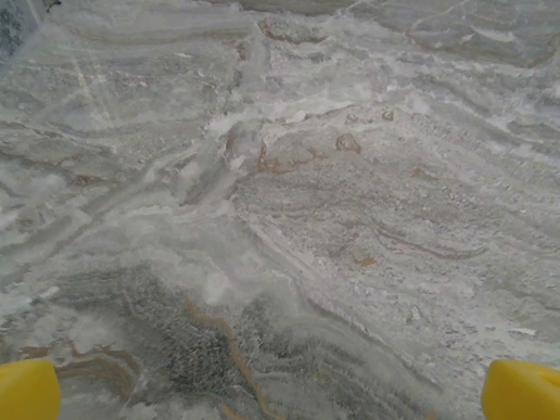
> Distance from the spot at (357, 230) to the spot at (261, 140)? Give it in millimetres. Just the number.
79
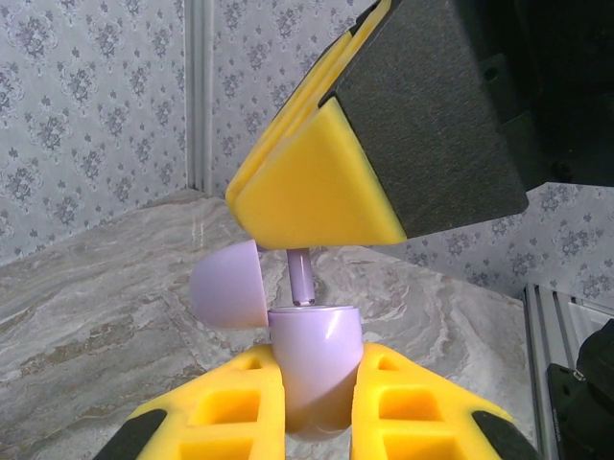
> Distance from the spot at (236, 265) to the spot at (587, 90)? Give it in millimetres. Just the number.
86
